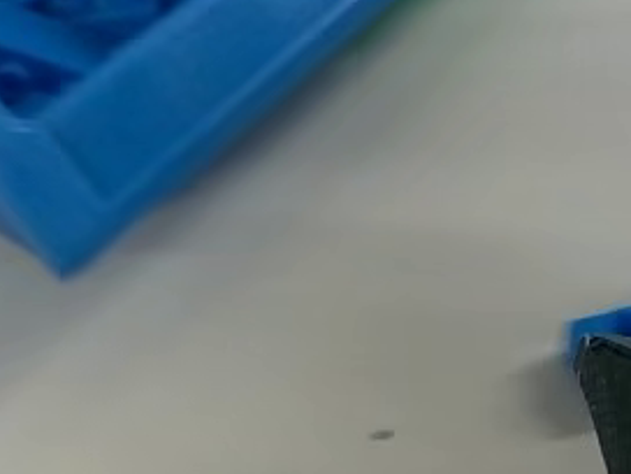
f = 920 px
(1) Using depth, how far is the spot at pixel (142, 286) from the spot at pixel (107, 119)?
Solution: I'd say 4.1 cm.
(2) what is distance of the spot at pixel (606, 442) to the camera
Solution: Maybe 10.0 cm.
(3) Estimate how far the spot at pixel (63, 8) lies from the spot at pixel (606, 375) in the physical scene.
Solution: Close to 21.6 cm.
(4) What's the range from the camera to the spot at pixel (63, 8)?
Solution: 27.0 cm or so.
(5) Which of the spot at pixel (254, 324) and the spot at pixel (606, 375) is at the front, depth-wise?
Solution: That's the spot at pixel (606, 375).
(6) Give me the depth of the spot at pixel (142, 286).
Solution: It's roughly 20.8 cm from the lens.
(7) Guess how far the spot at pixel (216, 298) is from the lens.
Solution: I'd say 20.2 cm.
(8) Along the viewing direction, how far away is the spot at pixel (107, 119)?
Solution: 18.8 cm.
